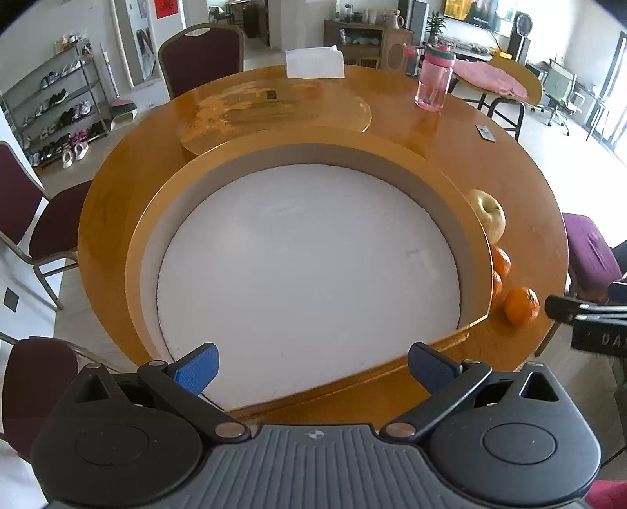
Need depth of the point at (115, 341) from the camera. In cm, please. 28
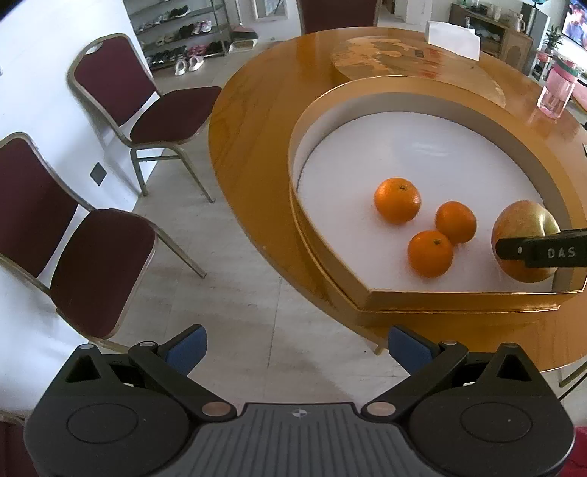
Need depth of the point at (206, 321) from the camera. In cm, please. 105
